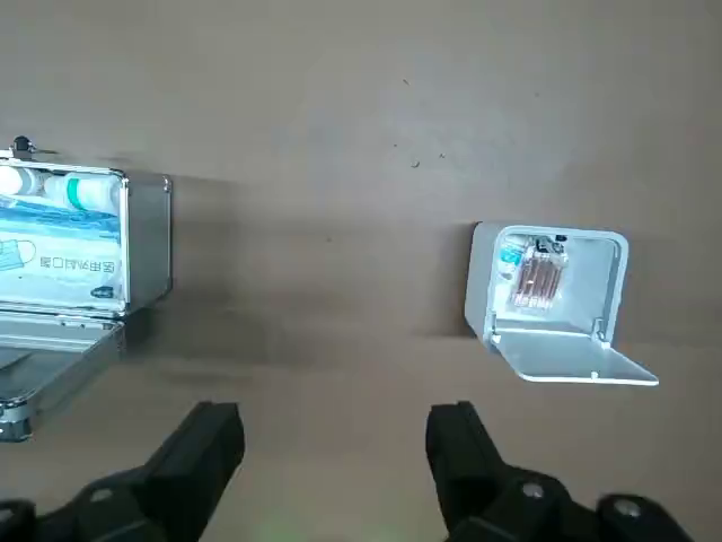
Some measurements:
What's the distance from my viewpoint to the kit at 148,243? That's 20.0 in.
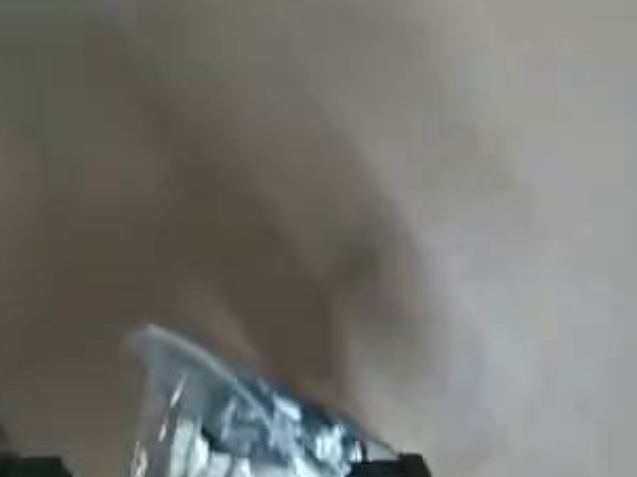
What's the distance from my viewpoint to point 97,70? That's 7.6 in.
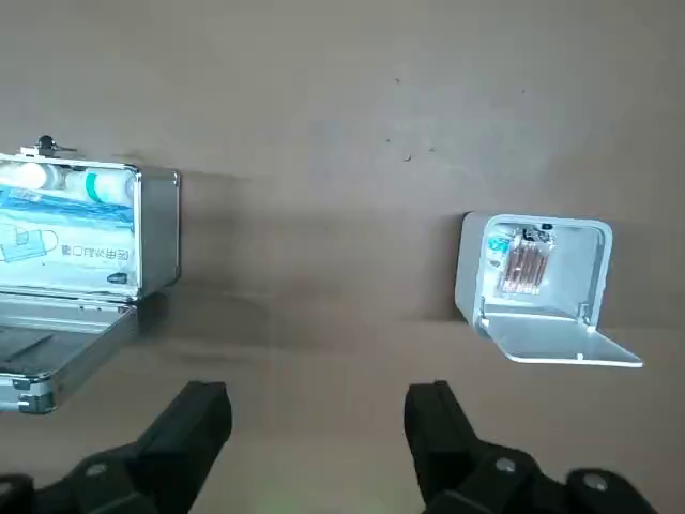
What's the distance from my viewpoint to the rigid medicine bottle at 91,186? That's 18.7 in.
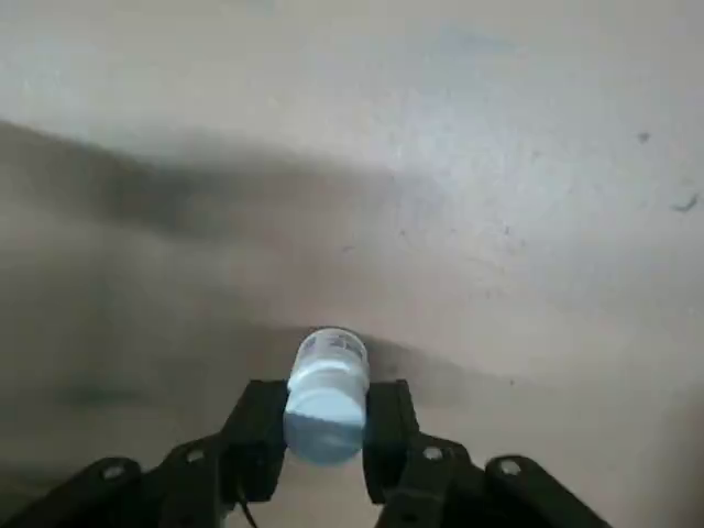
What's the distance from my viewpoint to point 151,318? That's 7.4 in.
